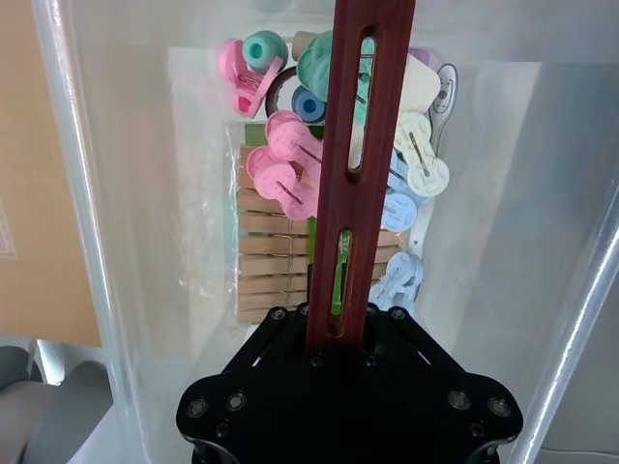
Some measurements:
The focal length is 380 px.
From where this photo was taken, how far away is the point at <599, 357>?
~101cm
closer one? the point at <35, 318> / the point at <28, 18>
the point at <28, 18>
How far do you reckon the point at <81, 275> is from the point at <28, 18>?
~28cm
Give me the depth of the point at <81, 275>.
~47cm
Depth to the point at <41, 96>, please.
~38cm
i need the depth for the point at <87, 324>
~50cm
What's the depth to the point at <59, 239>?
~45cm
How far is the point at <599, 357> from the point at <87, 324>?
~121cm
